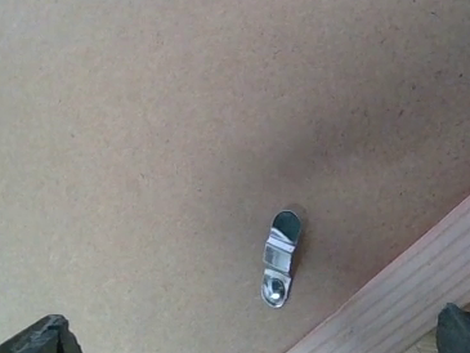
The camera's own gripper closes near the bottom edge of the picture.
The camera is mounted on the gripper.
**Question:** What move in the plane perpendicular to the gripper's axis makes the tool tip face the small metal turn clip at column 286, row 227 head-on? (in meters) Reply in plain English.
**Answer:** It needs 0.007 m right and 0.002 m up.

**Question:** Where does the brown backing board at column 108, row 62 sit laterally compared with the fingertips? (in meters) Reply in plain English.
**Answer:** Something like 0.052 m left.

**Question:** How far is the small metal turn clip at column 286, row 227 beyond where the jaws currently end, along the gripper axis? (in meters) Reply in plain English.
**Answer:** Around 0.039 m to go.

